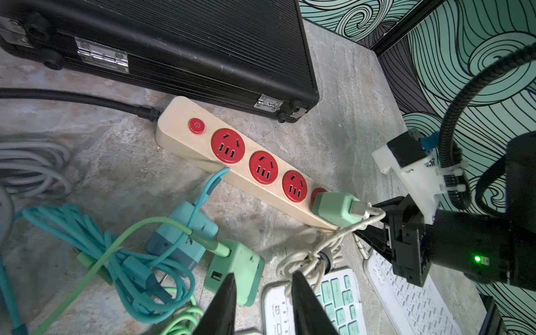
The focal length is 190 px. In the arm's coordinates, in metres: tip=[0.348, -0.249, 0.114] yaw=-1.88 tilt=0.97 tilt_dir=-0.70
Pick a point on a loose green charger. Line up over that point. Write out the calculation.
Loose green charger: pixel (240, 269)
Spot straight below the gripper: (220, 269)
Gap right in the image ≈ 0.015 m
Gap up in the image ≈ -0.001 m
Image right, in the arm's axes = (cos(yaw), sin(yaw)) = (cos(-1.88), sin(-1.88)) = (-0.304, -0.953)
Image up, in the arm's axes = (-sin(yaw), cos(yaw)) = (0.953, -0.304)
Move = gap right × image right + gap up × image up = 0.015 × (-0.304, -0.953) + (-0.001) × (0.953, -0.304) = (-0.006, -0.014) m
Target = tip + move = (0.348, -0.249) + (-0.006, -0.014) = (0.342, -0.263) m
Distance to move = √((-0.006)² + (-0.014)²) = 0.015 m
Lined up before the move (within 0.02 m)? 0.015 < 0.02, so yes
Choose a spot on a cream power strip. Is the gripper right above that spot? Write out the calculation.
Cream power strip: pixel (232, 162)
Spot straight below the gripper: (220, 269)
Gap right in the image ≈ 0.003 m
Gap up in the image ≈ 0.091 m
Image right, in the arm's axes = (cos(yaw), sin(yaw)) = (cos(-1.88), sin(-1.88)) = (-0.304, -0.953)
Image up, in the arm's axes = (-sin(yaw), cos(yaw)) = (0.953, -0.304)
Move = gap right × image right + gap up × image up = 0.003 × (-0.304, -0.953) + 0.091 × (0.953, -0.304) = (0.086, -0.031) m
Target = tip + move = (0.348, -0.249) + (0.086, -0.031) = (0.434, -0.280) m
Distance to move = √(0.086² + (-0.031)²) = 0.091 m
Lined up (within 0.02 m)? 0.091 ≥ 0.02, so no
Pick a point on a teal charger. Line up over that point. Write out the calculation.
Teal charger: pixel (193, 250)
Spot straight below the gripper: (220, 269)
Gap right in the image ≈ -0.023 m
Gap up in the image ≈ 0.014 m
Image right, in the arm's axes = (cos(yaw), sin(yaw)) = (cos(-1.88), sin(-1.88)) = (-0.304, -0.953)
Image up, in the arm's axes = (-sin(yaw), cos(yaw)) = (0.953, -0.304)
Move = gap right × image right + gap up × image up = -0.023 × (-0.304, -0.953) + 0.014 × (0.953, -0.304) = (0.020, 0.018) m
Target = tip + move = (0.348, -0.249) + (0.020, 0.018) = (0.368, -0.231) m
Distance to move = √(0.020² + 0.018²) = 0.027 m
Lined up before the move (within 0.02 m)? 0.027 ≥ 0.02, so no
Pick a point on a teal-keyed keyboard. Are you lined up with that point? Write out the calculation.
Teal-keyed keyboard: pixel (336, 293)
Spot straight below the gripper: (220, 269)
Gap right in the image ≈ 0.161 m
Gap up in the image ≈ -0.033 m
Image right, in the arm's axes = (cos(yaw), sin(yaw)) = (cos(-1.88), sin(-1.88)) = (-0.304, -0.953)
Image up, in the arm's axes = (-sin(yaw), cos(yaw)) = (0.953, -0.304)
Move = gap right × image right + gap up × image up = 0.161 × (-0.304, -0.953) + (-0.033) × (0.953, -0.304) = (-0.080, -0.143) m
Target = tip + move = (0.348, -0.249) + (-0.080, -0.143) = (0.268, -0.392) m
Distance to move = √((-0.080)² + (-0.143)²) = 0.164 m
Lined up (within 0.02 m)? 0.164 ≥ 0.02, so no
